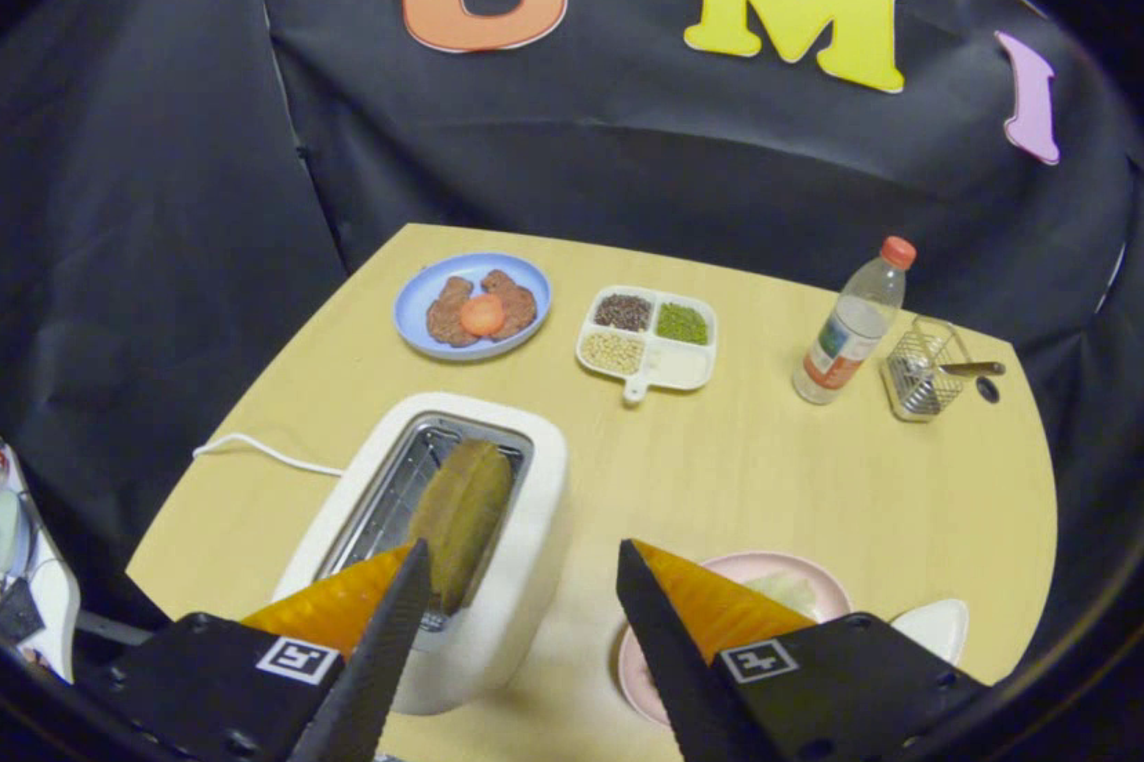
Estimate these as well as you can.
### Determine whether the white tray at (672, 362) is wider than 70 millimeters.
Yep.

### Work out which of the white tray at (672, 362) and the orange cap is closer to the camera.
orange cap

### camera to the pink plate distance pls
[millimeters]
299

